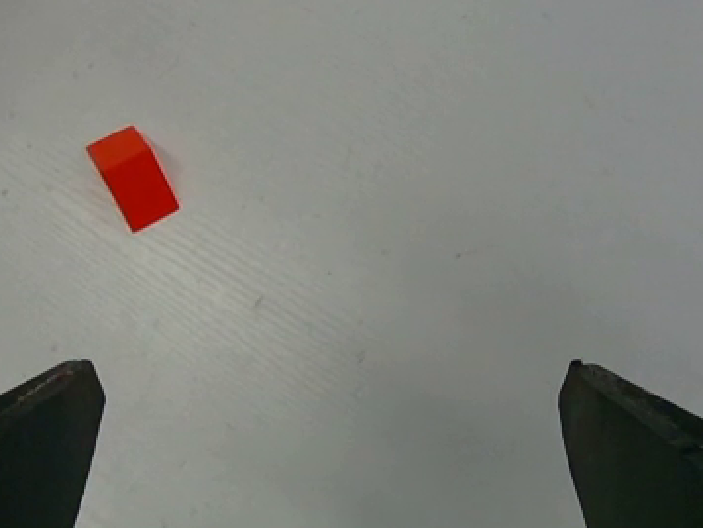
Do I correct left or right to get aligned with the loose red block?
left

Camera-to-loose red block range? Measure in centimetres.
34.6

